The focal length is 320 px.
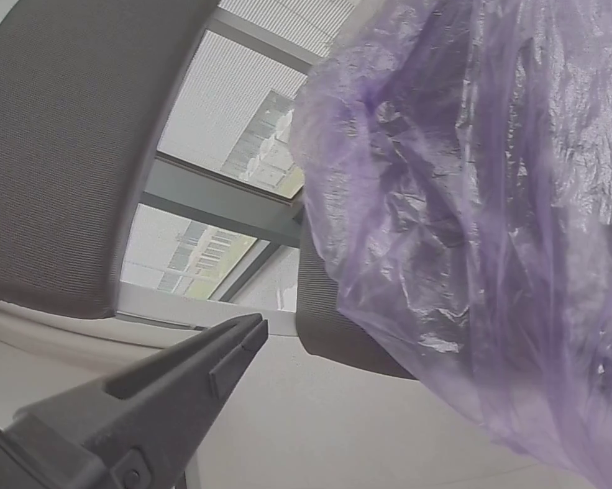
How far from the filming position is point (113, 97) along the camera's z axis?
0.897ft

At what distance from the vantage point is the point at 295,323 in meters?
0.328

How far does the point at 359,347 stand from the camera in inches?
9.55

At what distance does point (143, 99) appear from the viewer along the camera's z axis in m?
0.289

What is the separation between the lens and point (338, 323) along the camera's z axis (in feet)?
0.856

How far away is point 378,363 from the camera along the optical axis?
23.8 cm

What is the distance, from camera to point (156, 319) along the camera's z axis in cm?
29.9
